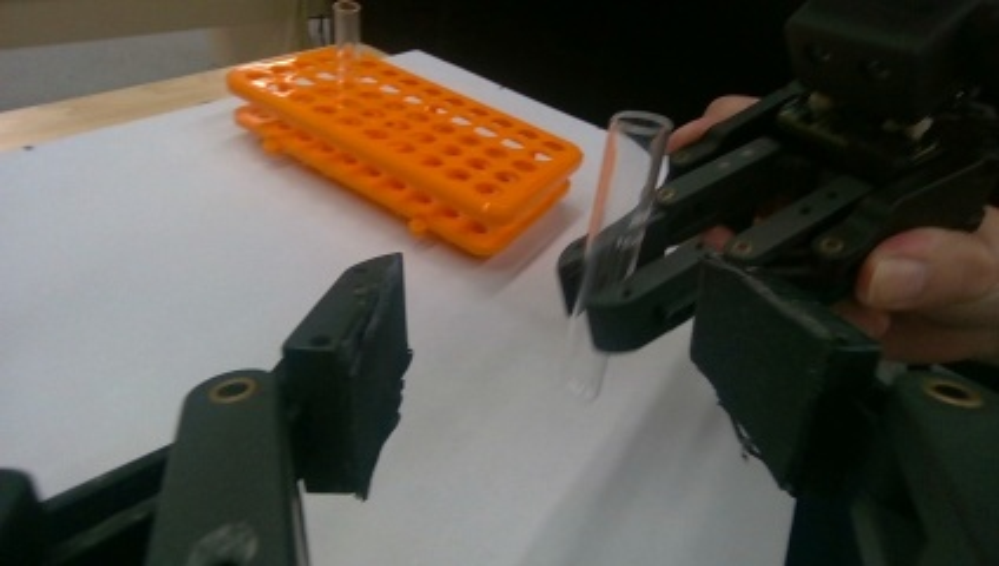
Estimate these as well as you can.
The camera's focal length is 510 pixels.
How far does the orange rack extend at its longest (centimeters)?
Roughly 24.8 cm.
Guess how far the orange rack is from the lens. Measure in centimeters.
Roughly 33.6 cm.
